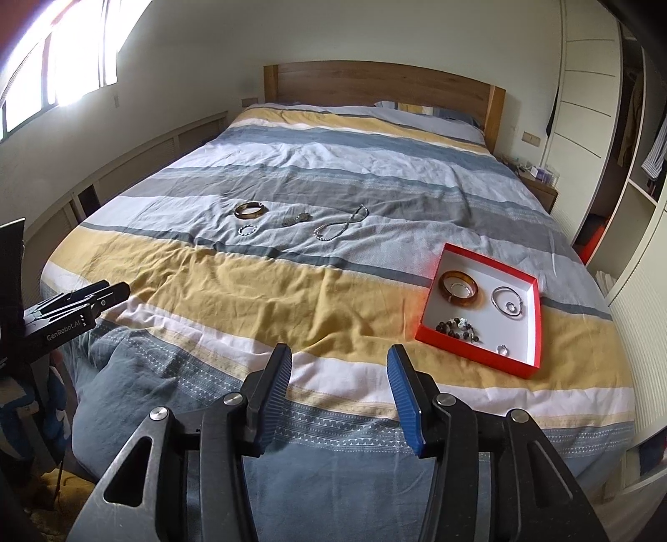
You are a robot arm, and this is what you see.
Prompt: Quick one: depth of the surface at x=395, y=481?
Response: 7.8 inches.

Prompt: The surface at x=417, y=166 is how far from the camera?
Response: 33.3 inches.

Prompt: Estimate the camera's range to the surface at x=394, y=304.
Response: 15.7 inches.

